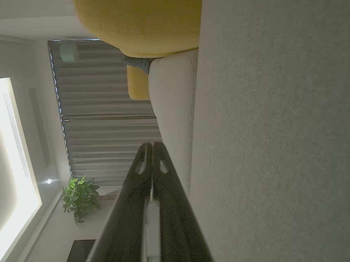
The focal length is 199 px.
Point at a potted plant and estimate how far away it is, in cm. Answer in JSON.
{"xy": [80, 197], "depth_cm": 356.1}
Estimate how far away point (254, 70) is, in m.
0.192
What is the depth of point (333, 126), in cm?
12.0
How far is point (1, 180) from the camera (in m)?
2.754
